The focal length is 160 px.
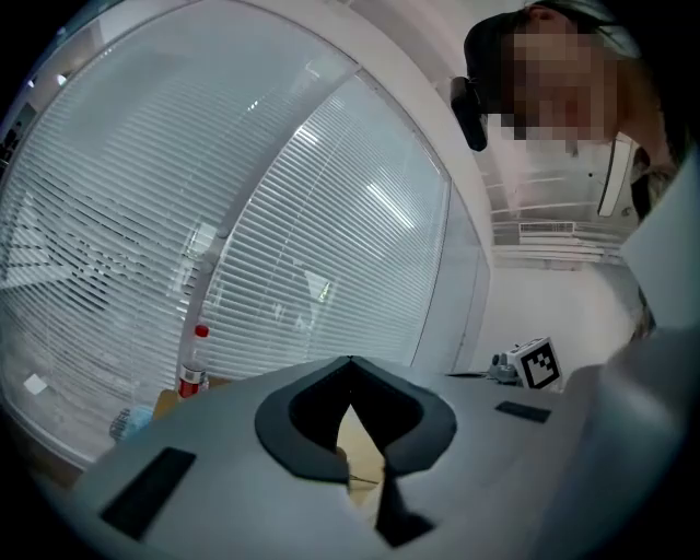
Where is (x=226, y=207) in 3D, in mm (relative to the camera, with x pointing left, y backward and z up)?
(322, -354, 186)

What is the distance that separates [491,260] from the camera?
2.264 m

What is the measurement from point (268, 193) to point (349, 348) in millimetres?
617

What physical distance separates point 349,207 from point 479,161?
259.8 centimetres

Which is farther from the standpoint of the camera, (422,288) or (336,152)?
(422,288)

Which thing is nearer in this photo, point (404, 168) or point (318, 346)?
point (318, 346)

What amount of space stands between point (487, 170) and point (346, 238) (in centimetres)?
279.1

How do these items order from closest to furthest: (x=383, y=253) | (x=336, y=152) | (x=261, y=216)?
(x=261, y=216) → (x=336, y=152) → (x=383, y=253)

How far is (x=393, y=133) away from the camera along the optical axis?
71.5 centimetres

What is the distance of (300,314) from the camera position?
1.674ft

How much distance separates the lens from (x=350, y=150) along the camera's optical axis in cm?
57.5

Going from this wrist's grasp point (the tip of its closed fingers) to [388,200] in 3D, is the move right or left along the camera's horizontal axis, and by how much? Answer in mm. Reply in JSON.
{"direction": "right", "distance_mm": 170}

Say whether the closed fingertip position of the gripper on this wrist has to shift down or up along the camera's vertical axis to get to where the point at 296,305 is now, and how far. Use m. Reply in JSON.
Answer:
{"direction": "down", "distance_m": 0.033}

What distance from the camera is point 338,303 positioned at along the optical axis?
59.2cm

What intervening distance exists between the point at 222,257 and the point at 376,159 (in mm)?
730

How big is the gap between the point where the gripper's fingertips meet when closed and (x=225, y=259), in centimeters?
43.7

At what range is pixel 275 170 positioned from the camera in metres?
0.422

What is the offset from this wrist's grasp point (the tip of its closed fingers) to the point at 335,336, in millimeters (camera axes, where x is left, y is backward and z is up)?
(63, -480, -162)

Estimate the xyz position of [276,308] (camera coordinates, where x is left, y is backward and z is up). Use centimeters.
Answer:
(22.1, -46.4, -9.2)

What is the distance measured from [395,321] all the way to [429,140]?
1.256 meters

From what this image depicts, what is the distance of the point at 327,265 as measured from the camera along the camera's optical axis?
558 mm

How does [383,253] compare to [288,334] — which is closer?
[288,334]

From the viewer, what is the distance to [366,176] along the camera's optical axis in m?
0.632

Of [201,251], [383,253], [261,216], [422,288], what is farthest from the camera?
[422,288]

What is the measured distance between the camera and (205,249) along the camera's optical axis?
33.0 cm

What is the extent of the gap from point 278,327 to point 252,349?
10.2 cm

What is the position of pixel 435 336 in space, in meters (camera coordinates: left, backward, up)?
(-0.618, -1.079, -0.420)
